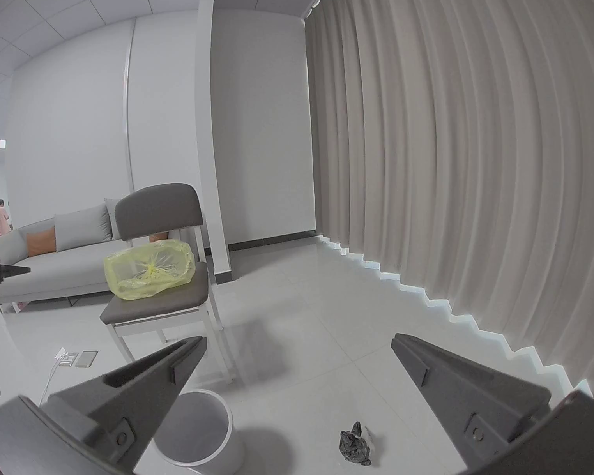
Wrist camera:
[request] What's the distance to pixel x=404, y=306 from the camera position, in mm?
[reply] 1121
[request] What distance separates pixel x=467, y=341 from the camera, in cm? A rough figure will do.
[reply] 76
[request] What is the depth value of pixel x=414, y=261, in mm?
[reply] 1229
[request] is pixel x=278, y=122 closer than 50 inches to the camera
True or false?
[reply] False.
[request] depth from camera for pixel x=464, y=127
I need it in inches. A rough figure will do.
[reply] 30
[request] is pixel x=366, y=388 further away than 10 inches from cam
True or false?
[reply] True.
